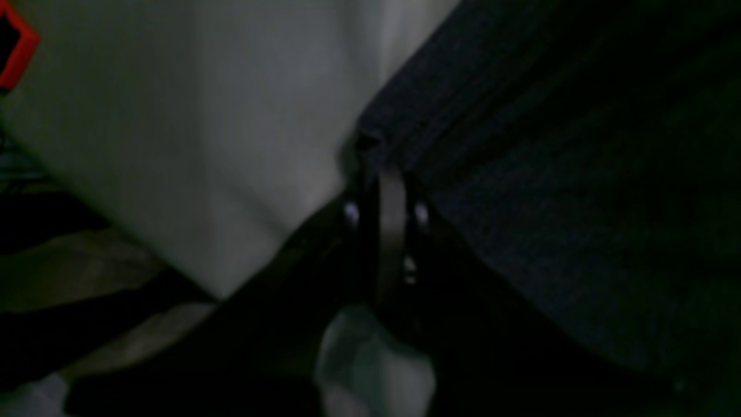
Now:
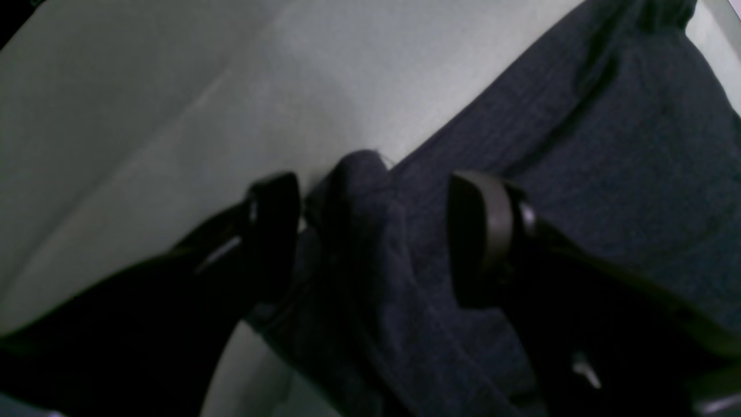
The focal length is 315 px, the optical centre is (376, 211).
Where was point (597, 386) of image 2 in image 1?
on the gripper
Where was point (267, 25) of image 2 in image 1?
out of view
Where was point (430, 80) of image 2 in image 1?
out of view
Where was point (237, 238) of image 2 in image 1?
on the gripper
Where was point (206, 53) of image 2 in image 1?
out of view
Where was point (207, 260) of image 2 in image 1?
on the gripper
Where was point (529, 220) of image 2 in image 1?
on the gripper
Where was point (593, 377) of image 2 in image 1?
on the gripper
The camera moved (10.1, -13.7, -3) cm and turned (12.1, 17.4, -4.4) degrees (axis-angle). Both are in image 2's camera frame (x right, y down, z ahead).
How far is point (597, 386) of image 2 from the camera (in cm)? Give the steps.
In image 1: it moves with the camera, so can't triangulate
Depth by eye ≈ 6.1 cm
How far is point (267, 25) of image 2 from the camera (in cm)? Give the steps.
In image 1: out of view, so can't triangulate
Depth by eye ≈ 18.5 cm
